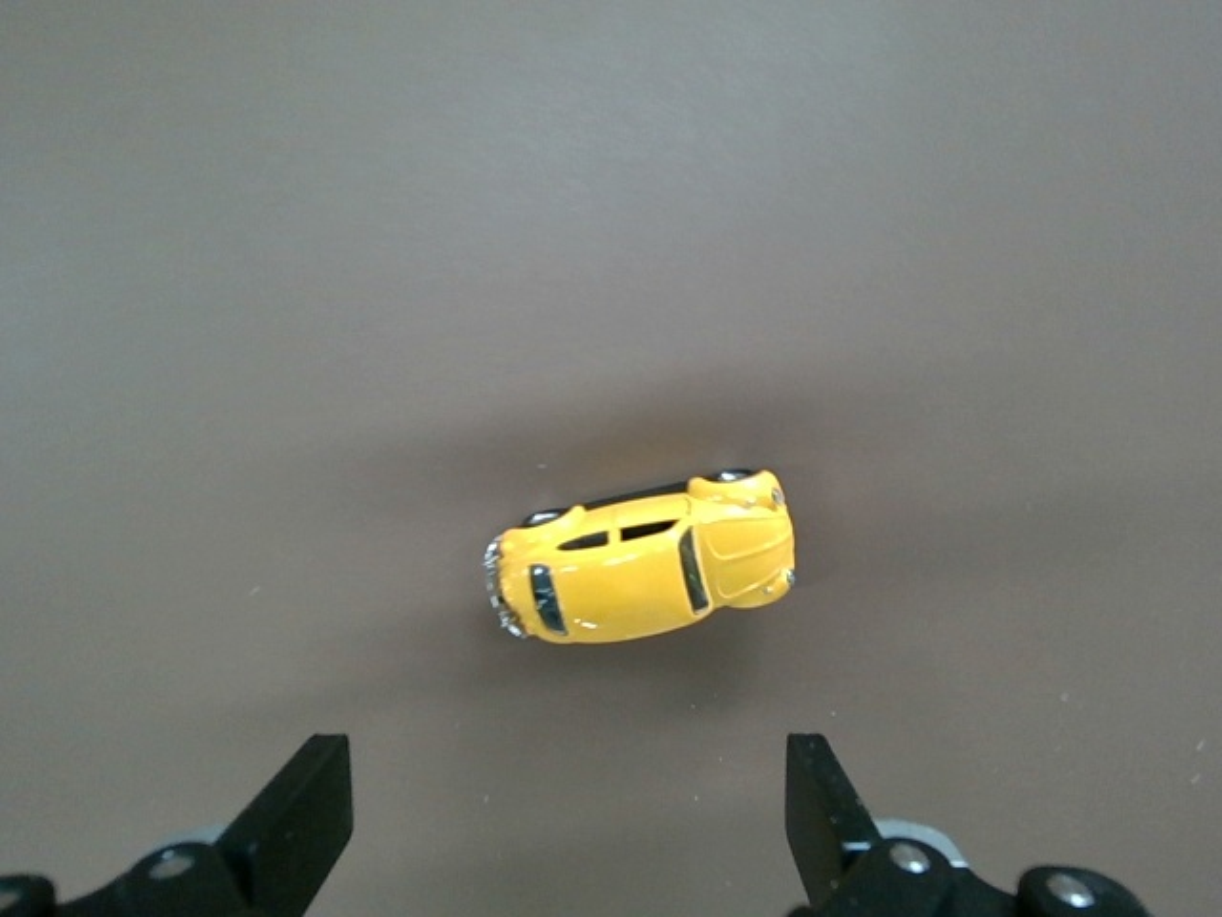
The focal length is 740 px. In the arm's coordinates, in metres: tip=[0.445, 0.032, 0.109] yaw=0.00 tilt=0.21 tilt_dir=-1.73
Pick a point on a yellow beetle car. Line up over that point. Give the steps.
Yellow beetle car: pixel (631, 564)
Going straight down, the gripper lands at: (592, 587)
Gap right in the image ≈ 0.013 m
Gap up in the image ≈ 0.008 m
Image right, in the arm's axes = (cos(yaw), sin(yaw)) = (cos(0.00), sin(0.00)) = (1.000, 0.000)
Image up, in the arm's axes = (-sin(yaw), cos(yaw)) = (0.000, 1.000)
Move = gap right × image right + gap up × image up = 0.013 × (1.000, 0.000) + 0.008 × (0.000, 1.000) = (0.013, 0.008) m
Goal = tip + move = (0.445, 0.032) + (0.013, 0.008) = (0.458, 0.040) m
Length of the move = √(0.013² + 0.008²) = 0.015 m
Lined up to begin with (within 0.02 m)? 0.015 < 0.02, so yes
